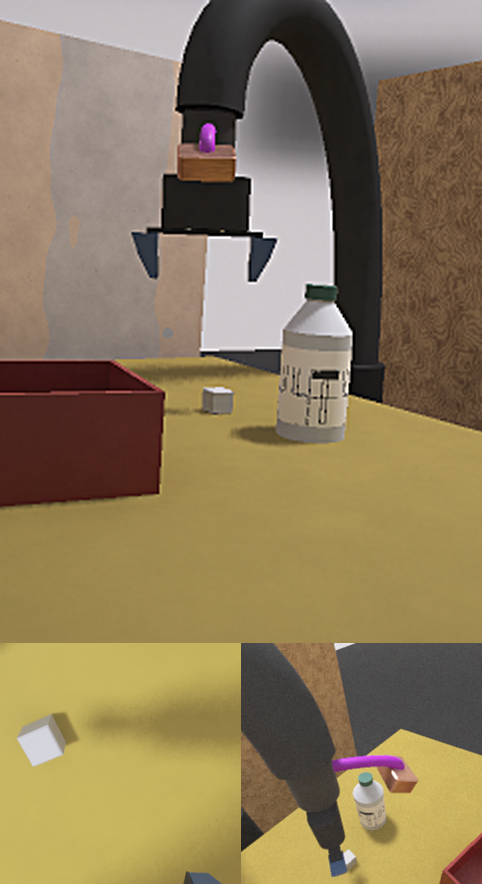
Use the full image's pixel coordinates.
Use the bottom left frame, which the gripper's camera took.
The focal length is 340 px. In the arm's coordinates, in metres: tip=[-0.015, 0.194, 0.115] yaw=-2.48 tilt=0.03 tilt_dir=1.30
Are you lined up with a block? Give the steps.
Block: pixel (42, 740)
Going straight down, the gripper lands at: (75, 738)
Error right in the image ≈ -0.022 m
Error up in the image ≈ 0.008 m
Image right, in the arm's axes = (cos(yaw), sin(yaw)) = (cos(-2.48), sin(-2.48)) = (-0.789, -0.614)
Image up, in the arm's axes = (-sin(yaw), cos(yaw)) = (0.614, -0.789)
Move = error right × image right + error up × image up = -0.022 × (-0.789, -0.614) + 0.008 × (0.614, -0.789) = (0.022, 0.007) m
Target = tip + move = (-0.015, 0.194) + (0.022, 0.007) = (0.007, 0.201) m
Length of the move = √(0.022² + 0.007²) = 0.023 m
Lined up (within 0.02 m)? 0.023 ≥ 0.02, so no
